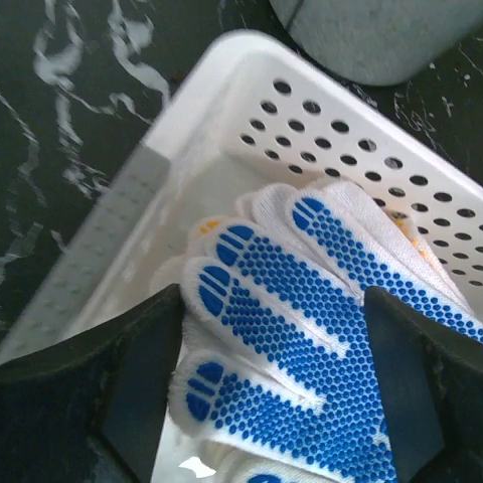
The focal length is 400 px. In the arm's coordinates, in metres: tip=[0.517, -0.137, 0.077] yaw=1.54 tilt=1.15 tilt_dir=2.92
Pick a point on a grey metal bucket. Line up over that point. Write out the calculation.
Grey metal bucket: at (385, 30)
Spot straight below the gripper: (260, 298)
Gap right in the picture ≈ 0.075 m
Gap up in the picture ≈ 0.159 m
Picture right, in the arm's axes = (cos(yaw), sin(yaw)) = (cos(1.54), sin(1.54)) = (0.031, 1.000)
Picture up, in the arm's axes = (-sin(yaw), cos(yaw)) = (-1.000, 0.031)
Move = gap right × picture right + gap up × picture up = 0.075 × (0.031, 1.000) + 0.159 × (-1.000, 0.031) = (-0.157, 0.080) m
New position = tip + move = (0.517, -0.137) + (-0.157, 0.080) = (0.360, -0.057) m
Distance to move = √((-0.157)² + 0.080²) = 0.176 m
Lined up before the move (within 0.02 m)? 0.176 ≥ 0.02, so no
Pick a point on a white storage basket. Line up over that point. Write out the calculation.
White storage basket: at (365, 132)
Spot straight below the gripper: (260, 298)
Gap right in the picture ≈ 0.034 m
Gap up in the picture ≈ 0.067 m
Picture right, in the arm's axes = (cos(yaw), sin(yaw)) = (cos(1.54), sin(1.54)) = (0.031, 1.000)
Picture up, in the arm's axes = (-sin(yaw), cos(yaw)) = (-1.000, 0.031)
Move = gap right × picture right + gap up × picture up = 0.034 × (0.031, 1.000) + 0.067 × (-1.000, 0.031) = (-0.066, 0.036) m
New position = tip + move = (0.517, -0.137) + (-0.066, 0.036) = (0.451, -0.101) m
Distance to move = √((-0.066)² + 0.036²) = 0.075 m
Lined up before the move (within 0.02 m)? 0.075 ≥ 0.02, so no
